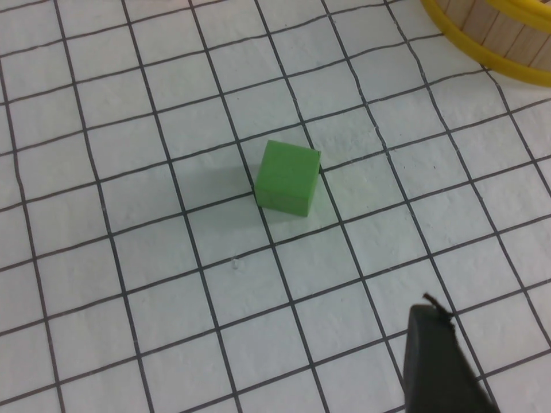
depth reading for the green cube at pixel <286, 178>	31.7 cm
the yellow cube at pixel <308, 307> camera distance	can't see any yellow cube
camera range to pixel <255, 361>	31.3 cm
